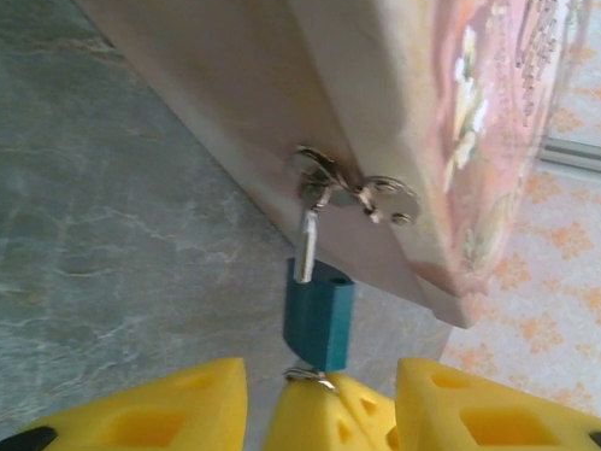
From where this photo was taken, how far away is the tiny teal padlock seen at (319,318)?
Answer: 12.6 cm
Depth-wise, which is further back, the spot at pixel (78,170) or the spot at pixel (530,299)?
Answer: the spot at pixel (530,299)
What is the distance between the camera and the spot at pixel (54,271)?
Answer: 13.1 cm
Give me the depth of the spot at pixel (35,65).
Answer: 11.0 cm
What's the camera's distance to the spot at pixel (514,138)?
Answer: 16.2 cm
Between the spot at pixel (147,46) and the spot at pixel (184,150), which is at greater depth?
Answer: the spot at pixel (184,150)
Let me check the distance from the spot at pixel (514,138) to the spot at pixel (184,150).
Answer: 11.3 cm
